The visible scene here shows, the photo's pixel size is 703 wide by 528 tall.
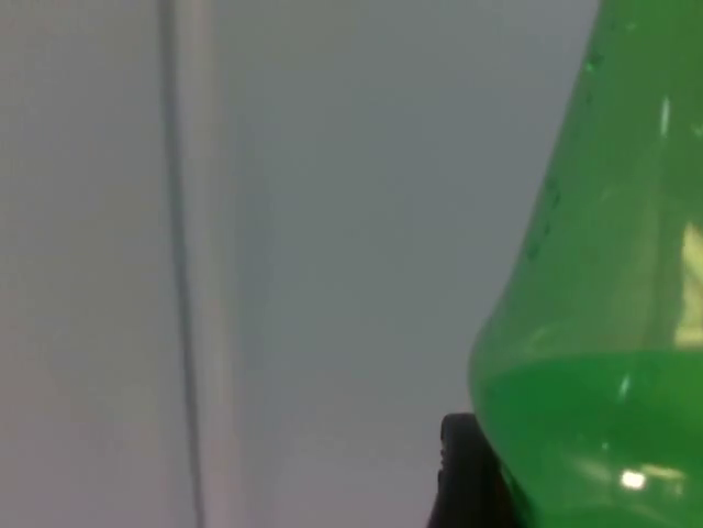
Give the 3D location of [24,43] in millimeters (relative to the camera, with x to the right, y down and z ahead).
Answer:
(-132, -93, 271)

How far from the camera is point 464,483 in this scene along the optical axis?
91 mm

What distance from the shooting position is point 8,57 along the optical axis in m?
0.271

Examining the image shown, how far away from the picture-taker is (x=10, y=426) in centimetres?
29.6

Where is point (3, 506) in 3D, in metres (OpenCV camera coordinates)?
(-0.156, 0.102, 0.300)

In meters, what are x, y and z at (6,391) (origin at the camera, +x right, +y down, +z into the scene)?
(-0.151, 0.049, 0.293)

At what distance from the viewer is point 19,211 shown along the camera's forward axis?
0.930ft

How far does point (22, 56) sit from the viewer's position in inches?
10.70

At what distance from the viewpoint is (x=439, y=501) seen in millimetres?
88

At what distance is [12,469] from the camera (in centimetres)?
29.9

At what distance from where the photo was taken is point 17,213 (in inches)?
11.16

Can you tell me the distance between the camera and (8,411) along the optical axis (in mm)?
295
